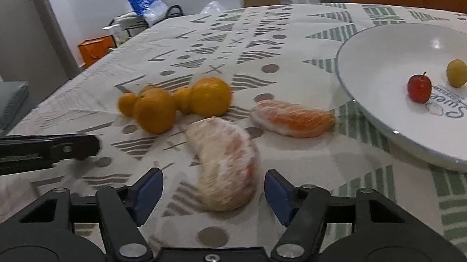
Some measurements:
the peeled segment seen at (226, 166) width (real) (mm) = 39
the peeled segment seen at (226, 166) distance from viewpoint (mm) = 160
